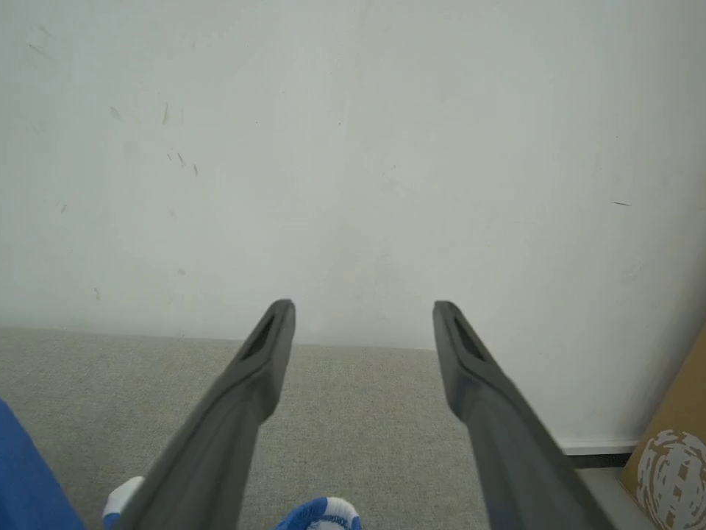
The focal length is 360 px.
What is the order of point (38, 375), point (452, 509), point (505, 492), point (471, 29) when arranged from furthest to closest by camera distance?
1. point (471, 29)
2. point (38, 375)
3. point (452, 509)
4. point (505, 492)

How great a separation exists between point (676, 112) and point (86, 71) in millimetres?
778

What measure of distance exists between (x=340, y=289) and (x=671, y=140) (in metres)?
0.534

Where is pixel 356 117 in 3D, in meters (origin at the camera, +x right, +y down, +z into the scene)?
(0.004, -0.189, 0.464)

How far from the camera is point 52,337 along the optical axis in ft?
1.341

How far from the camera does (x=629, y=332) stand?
24.77 inches

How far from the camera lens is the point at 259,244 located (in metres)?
0.527

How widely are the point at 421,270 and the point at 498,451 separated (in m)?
0.501

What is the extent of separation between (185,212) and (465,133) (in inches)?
15.51

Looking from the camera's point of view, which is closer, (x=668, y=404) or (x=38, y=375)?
(x=38, y=375)

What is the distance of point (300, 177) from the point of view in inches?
19.31

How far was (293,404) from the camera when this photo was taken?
355mm

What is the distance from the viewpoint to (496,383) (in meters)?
0.073

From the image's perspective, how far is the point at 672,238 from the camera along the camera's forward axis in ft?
1.838

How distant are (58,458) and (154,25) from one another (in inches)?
17.38

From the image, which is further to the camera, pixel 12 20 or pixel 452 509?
pixel 12 20

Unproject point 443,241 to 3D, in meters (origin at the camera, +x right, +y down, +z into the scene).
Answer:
(0.136, -0.036, 0.540)

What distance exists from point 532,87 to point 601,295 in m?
0.363

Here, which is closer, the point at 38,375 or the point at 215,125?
the point at 38,375

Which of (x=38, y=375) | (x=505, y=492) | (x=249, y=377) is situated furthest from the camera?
(x=38, y=375)

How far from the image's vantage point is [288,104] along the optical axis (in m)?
0.454

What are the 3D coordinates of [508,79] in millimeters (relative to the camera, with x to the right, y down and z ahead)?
(201, -239, 457)

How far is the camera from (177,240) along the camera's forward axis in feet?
1.700
